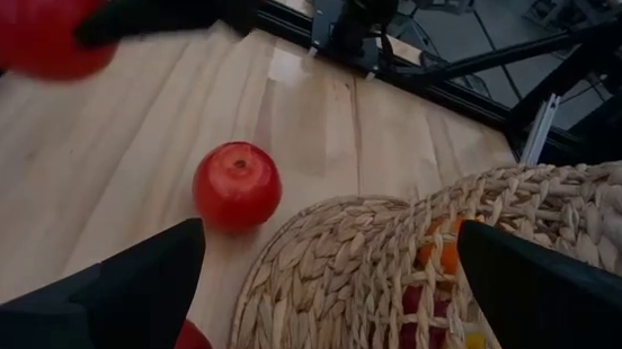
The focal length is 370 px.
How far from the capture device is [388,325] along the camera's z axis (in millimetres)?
221

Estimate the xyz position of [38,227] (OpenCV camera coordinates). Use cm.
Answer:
(-21.0, 4.1, 27.5)

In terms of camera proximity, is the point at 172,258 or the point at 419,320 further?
the point at 419,320

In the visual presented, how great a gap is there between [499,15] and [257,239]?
5.652 m

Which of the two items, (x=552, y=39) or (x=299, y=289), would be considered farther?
(x=552, y=39)

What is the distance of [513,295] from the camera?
0.085 metres

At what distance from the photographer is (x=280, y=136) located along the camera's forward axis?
0.451 m

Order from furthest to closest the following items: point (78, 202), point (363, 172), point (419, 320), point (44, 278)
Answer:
1. point (363, 172)
2. point (78, 202)
3. point (44, 278)
4. point (419, 320)

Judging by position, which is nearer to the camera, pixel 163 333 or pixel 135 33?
pixel 163 333

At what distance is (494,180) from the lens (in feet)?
0.786

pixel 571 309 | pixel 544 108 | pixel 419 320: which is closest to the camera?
pixel 571 309

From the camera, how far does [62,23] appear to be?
7.84 inches

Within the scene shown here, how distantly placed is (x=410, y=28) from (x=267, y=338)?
312.5 cm

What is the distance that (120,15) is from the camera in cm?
21.1

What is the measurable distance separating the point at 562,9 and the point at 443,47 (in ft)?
10.376

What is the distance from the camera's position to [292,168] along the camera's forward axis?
426 mm

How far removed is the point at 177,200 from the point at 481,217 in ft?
0.843

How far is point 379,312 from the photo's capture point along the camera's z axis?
0.231m

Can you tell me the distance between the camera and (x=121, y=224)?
30.4 cm

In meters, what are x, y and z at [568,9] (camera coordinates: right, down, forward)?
(3.588, -2.302, 5.097)

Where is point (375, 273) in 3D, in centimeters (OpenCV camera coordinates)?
(4.5, 7.0, 25.7)

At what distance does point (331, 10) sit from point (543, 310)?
665mm

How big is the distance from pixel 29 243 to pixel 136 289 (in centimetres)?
26.6
